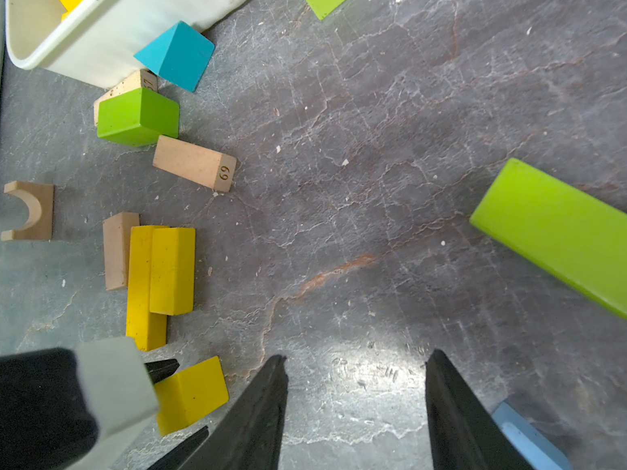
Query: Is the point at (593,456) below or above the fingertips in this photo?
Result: below
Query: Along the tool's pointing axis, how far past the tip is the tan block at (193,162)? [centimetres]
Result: 13.4 cm
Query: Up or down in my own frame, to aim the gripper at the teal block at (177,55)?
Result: up
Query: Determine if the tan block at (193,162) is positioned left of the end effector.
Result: yep
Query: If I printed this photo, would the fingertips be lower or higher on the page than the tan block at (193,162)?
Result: lower
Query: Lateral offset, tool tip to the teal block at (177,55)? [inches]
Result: 5.2 in to the left
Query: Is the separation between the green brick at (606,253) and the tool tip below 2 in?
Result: nope
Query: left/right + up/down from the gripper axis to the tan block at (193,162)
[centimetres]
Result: 11.9 cm to the left / 3.4 cm up
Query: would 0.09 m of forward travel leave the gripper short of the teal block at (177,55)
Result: yep
